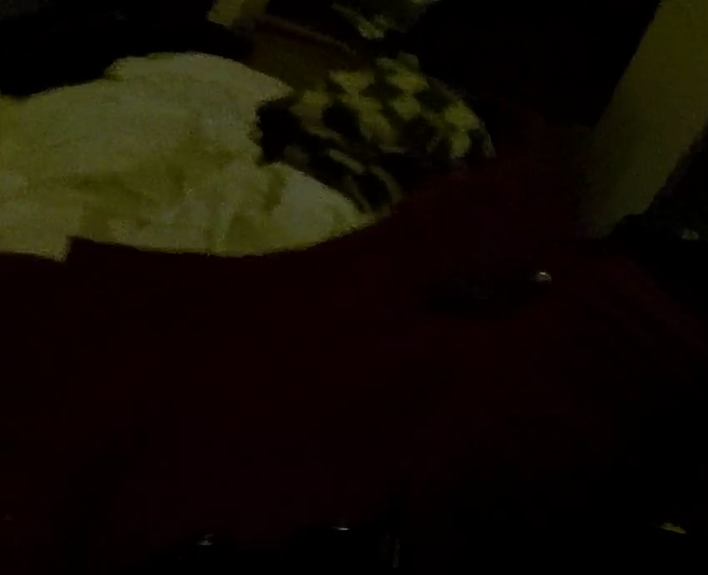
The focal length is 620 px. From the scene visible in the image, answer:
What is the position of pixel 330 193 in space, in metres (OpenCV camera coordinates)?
(-0.026, -0.099, 0.659)

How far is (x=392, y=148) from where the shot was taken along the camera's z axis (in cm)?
64.4

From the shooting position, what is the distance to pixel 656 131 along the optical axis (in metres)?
2.03

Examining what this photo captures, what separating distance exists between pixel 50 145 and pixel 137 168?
0.09 m

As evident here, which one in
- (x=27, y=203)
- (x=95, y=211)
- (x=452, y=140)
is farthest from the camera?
(x=452, y=140)

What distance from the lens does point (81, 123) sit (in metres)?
0.55

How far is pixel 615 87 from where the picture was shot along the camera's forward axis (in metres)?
1.88

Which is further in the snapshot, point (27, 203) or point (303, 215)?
point (303, 215)

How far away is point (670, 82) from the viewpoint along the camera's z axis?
80.20 inches

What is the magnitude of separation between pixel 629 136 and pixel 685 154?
0.24 m

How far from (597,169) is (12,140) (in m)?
2.00

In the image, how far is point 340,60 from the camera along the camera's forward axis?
1.74 m

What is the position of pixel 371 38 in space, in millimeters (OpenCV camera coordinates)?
(24, -733, 1746)

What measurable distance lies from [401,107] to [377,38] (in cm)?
115.4

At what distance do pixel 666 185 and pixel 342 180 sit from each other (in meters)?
1.66

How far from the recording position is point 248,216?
537 mm

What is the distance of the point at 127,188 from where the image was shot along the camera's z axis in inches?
20.24

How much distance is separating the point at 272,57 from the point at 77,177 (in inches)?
53.49

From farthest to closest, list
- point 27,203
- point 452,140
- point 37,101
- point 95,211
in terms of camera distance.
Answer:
point 452,140, point 37,101, point 95,211, point 27,203

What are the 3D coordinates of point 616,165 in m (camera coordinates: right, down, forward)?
(0.921, -0.459, 2.077)

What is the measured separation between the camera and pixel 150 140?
0.59 m

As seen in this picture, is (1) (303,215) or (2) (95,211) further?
(1) (303,215)
